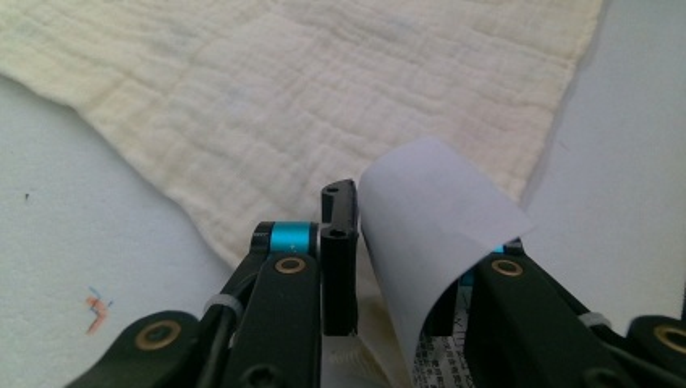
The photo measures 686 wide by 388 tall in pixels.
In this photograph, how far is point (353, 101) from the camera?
0.476 feet

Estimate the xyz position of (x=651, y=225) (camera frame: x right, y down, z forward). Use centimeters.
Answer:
(10.7, 1.1, 12.1)

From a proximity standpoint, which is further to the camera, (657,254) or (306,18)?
(306,18)

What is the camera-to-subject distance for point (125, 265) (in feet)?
0.370

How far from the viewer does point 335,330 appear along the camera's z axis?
81 mm

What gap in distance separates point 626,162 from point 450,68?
7.8 cm

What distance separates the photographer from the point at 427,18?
170 millimetres

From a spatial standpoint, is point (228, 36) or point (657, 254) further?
point (228, 36)

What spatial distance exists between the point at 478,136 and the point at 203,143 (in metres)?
0.107

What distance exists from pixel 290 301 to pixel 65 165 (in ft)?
0.398

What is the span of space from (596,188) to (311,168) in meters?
0.104

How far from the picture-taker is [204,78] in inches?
5.96

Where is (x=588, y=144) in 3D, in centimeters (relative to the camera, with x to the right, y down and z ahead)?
(9.6, -1.9, 13.6)

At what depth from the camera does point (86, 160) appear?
0.132 meters

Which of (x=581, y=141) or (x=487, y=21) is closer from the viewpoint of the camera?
(x=581, y=141)

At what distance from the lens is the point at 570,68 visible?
6.08 inches

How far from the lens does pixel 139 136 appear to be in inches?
5.39
